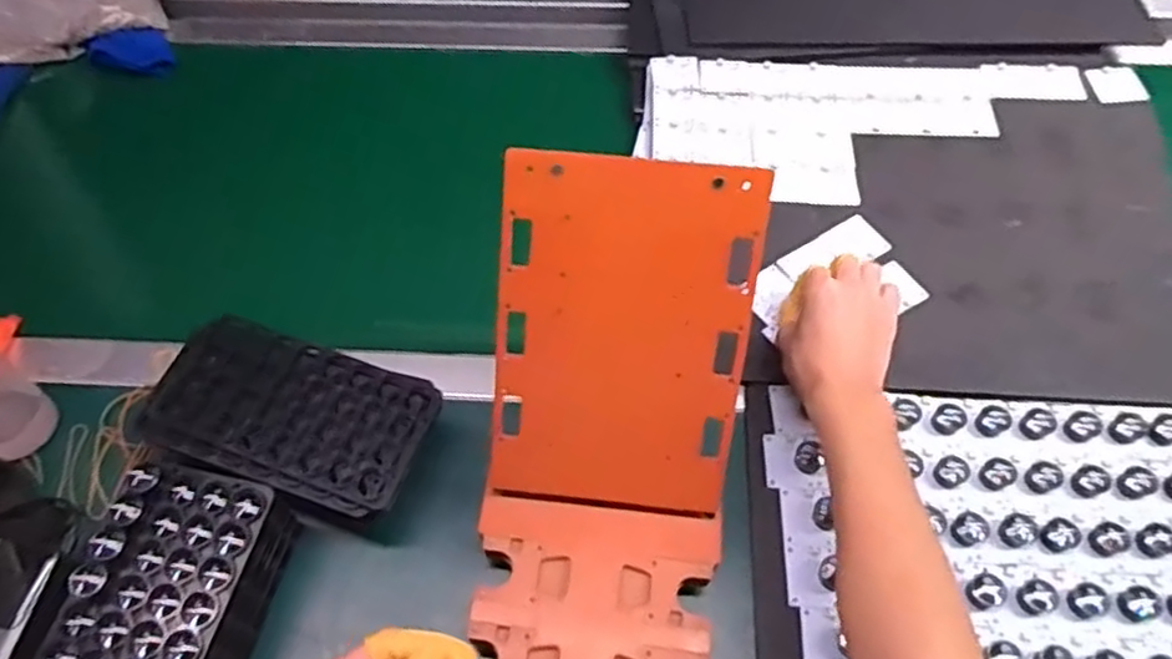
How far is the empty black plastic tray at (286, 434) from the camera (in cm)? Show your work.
Edges: (165, 371), (412, 461)
True size ≈ 19.5 cm
Size in pixels = √((412 - 165)² + (461 - 371)²) = 263 px
Focal length ≈ 780 px
Depth = focal length × true size / size in pixels = 780 × 19.5 / 263 = 57.8 cm
